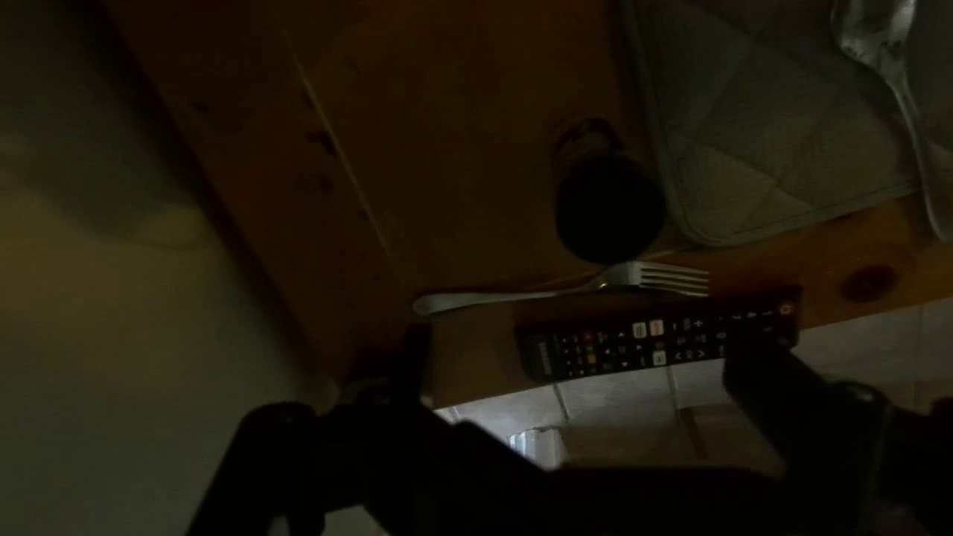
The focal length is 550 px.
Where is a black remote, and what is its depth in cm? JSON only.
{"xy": [686, 332], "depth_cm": 32.6}
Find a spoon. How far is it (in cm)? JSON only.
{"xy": [872, 23], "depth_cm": 24.2}
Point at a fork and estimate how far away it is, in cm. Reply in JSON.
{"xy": [640, 274], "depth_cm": 33.2}
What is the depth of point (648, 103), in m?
0.278
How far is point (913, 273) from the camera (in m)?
0.323
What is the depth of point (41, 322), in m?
0.246
